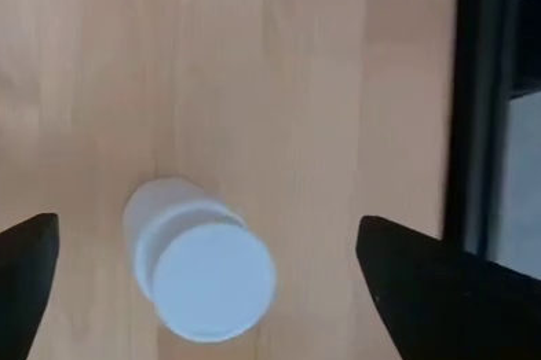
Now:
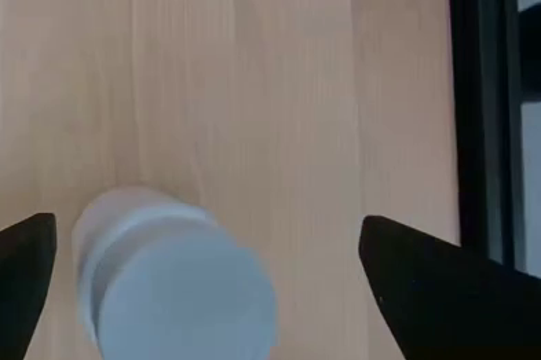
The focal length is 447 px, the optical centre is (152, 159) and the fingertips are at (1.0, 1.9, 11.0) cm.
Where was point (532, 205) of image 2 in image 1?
[510, 194]
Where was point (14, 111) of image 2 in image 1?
[80, 111]
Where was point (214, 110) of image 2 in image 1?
[238, 115]
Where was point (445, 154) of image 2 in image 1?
[435, 149]
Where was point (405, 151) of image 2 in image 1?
[399, 149]
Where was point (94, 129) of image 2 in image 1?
[141, 129]
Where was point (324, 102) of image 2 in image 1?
[331, 108]
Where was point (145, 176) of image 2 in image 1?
[180, 168]
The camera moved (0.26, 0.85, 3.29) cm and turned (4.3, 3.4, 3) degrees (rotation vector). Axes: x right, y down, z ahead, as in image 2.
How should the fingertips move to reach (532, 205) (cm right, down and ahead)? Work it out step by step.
Match in image 1: (510, 194)
Lens distortion: small
With the camera's turn undone = (510, 194) rotated by (-4.3, -3.4, -3) degrees = (473, 208)
Shift in x = 473 - 532 = -59 px
Pixels from centre = 473 - 152 = 321 px
Depth = (focal length · move right - pixels from centre · move ahead) / shift = (447 · 0.26 - 321 · 3.29) / (-59) = (116.22 - 1056.09) / (-59) = -939.87 / (-59) = 15.9 cm
Right of the camera ≈ 13.7 cm
Down from the camera ≈ 1.7 cm
From the fingertips = (right, down, depth) - fingertips = (13.7, 1.7, 15.9) - (1.0, 1.9, 11.0) = (12.7, -0.2, 4.9) cm
Between the fingers? no
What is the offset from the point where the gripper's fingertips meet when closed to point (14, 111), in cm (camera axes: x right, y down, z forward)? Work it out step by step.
Match in image 1: (80, 111)
Lens distortion: small
With the camera's turn undone = (80, 111) rotated by (-4.3, -3.4, -3) degrees = (51, 149)
Shift in y = 149 - 111 = 38 px
Pixels from centre = 149 - 159 = -10 px
Depth = (focal length · move down - pixels from centre · move ahead) / shift = (447 · 0.85 - (-10) · 3.29) / 38 = (379.95 - (-32.9)) / 38 = 412.85 / 38 = 10.9 cm
Right of the camera = (x - centre x) · depth / focal length = (14 - 152) · 10.9 / 447 = -3.4 cm
Down from the camera = (y - centre y) · depth / focal length = (111 - 159) · 10.9 / 447 = -1.2 cm
From the fingertips = (right, down, depth) - fingertips = (-3.4, -1.2, 10.9) - (1.0, 1.9, 11.0) = (-4.4, -3.1, -0.1) cm
Between the fingers? no
